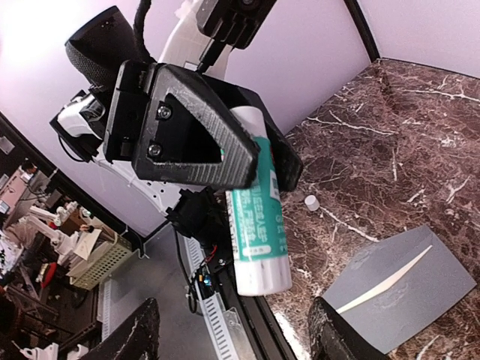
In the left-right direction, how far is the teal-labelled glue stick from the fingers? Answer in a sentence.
That's 0.010 metres right.

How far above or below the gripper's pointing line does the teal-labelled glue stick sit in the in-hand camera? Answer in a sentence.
Jog 0.024 metres up.

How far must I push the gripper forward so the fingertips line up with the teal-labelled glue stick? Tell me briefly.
Roughly 0.016 metres ahead of the tips.

